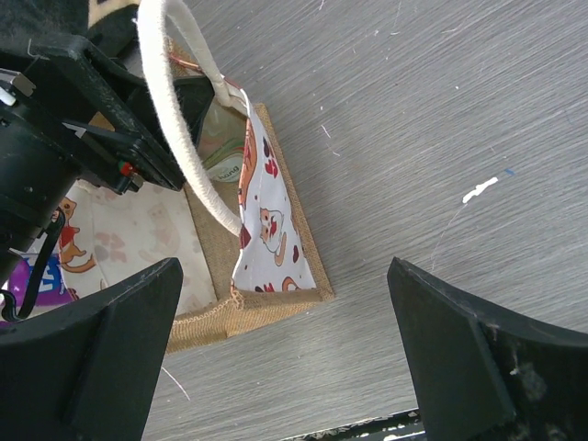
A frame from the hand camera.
Check: the spot at <461, 145> nearer than 20 centimeters to camera?
no
Check: the spot at <280, 31> nearer than 60 centimeters to camera?
yes
Check: the spot at <301, 94> nearer than 51 centimeters to camera?
yes
Check: the spot at <408, 16> nearer than 50 centimeters to camera?
yes
Check: the spot at <169, 130> nearer than 30 centimeters to camera?
yes
Check: the spot at <311, 344> nearer than 67 centimeters to camera?
yes
Tell me the distance from the viewpoint to the spot at <356, 28>. Answer in cm.
35.4 centimeters
